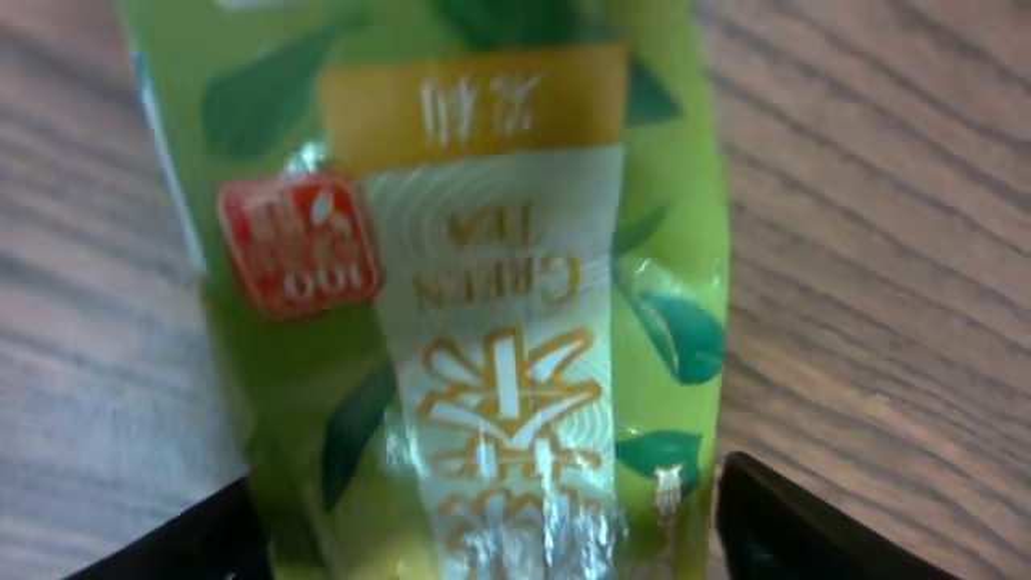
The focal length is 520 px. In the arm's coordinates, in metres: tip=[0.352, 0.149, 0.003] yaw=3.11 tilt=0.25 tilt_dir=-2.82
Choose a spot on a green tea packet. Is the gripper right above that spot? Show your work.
Green tea packet: pixel (380, 223)
Where the gripper would land: (498, 445)
Error right in the image ≈ -0.019 m
Error up in the image ≈ 0.050 m
Image right, in the arm's axes = (cos(yaw), sin(yaw)) = (cos(3.11), sin(3.11)) = (-1.000, 0.032)
Image up, in the arm's axes = (-sin(yaw), cos(yaw)) = (-0.032, -1.000)
Move = error right * image right + error up * image up = -0.019 * (-1.000, 0.032) + 0.050 * (-0.032, -1.000) = (0.017, -0.051) m
Goal = tip + move = (0.352, 0.149) + (0.017, -0.051) = (0.369, 0.098) m
Distance to move = sqrt(0.017^2 + (-0.051)^2) = 0.054 m
Lined up (within 0.02 m)? 0.054 >= 0.02, so no
